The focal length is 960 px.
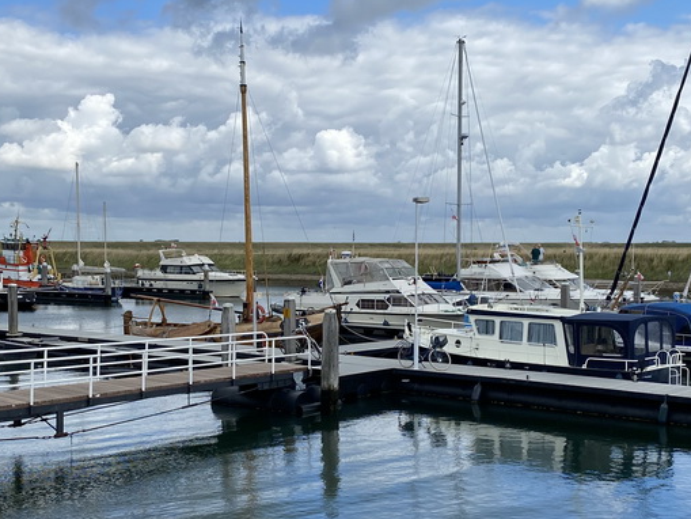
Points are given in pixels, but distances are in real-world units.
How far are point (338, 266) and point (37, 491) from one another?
31.1 metres

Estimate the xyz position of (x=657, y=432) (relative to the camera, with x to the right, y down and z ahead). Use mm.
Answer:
(8448, 4702, 25787)

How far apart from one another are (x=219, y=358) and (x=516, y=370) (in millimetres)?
9412

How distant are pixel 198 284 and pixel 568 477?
176ft

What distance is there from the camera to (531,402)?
28.5 meters

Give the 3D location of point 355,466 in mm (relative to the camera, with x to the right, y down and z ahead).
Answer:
(220, 4828, 22001)

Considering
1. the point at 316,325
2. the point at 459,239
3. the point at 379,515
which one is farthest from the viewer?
the point at 459,239

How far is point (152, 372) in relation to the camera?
23838mm

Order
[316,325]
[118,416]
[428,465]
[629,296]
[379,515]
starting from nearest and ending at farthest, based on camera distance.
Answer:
1. [379,515]
2. [428,465]
3. [118,416]
4. [316,325]
5. [629,296]

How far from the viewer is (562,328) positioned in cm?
3016

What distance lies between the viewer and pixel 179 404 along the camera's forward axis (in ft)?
98.9

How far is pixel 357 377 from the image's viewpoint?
30.2 m

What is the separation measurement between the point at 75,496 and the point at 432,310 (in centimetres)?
2310

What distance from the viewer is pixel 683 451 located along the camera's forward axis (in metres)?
23.9

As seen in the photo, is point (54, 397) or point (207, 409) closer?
point (54, 397)

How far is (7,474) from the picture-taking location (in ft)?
66.9

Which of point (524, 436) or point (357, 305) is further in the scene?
point (357, 305)

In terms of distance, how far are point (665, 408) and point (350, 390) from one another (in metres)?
9.49

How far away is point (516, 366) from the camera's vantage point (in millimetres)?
30440

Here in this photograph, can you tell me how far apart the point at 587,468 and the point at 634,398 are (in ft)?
16.5

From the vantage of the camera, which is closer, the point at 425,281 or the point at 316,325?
the point at 316,325

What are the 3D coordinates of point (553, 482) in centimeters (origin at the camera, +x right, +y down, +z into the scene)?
(455, 491, 2077)

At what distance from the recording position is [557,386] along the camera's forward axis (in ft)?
91.0
